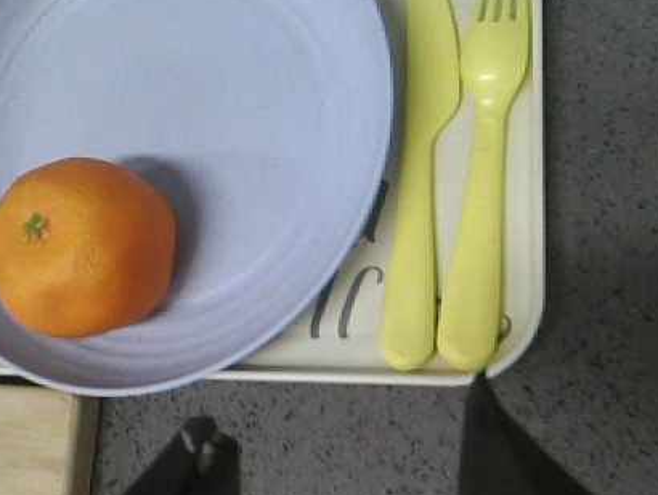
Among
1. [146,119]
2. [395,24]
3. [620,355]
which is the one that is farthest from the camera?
[146,119]

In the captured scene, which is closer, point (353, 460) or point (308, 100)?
point (353, 460)

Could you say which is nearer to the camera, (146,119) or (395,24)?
(395,24)

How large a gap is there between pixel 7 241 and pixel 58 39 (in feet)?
0.432

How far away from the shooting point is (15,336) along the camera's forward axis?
333 mm

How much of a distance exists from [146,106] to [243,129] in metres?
0.051

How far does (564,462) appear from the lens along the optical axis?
282mm

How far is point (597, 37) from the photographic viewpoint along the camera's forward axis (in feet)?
1.012

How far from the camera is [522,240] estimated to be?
29.6 cm

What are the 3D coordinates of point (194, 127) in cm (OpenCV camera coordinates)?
(-6.0, -5.3, 35.4)

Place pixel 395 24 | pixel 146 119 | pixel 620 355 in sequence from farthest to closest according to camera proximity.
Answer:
pixel 146 119 → pixel 395 24 → pixel 620 355

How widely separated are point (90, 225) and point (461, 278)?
0.454ft

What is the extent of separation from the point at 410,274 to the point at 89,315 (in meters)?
0.123

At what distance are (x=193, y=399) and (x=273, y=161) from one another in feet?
0.346

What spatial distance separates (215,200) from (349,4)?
0.099 metres

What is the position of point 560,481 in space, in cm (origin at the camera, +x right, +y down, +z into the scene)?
(2.6, 2.6, 9.0)

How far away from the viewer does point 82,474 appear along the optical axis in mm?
333

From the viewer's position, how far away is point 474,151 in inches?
12.16

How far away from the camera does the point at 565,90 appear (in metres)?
0.308

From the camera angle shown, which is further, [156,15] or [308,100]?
[156,15]

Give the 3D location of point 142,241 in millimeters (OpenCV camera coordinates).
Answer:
(-70, -2, 297)

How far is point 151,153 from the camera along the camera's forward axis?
0.358m

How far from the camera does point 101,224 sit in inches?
11.33
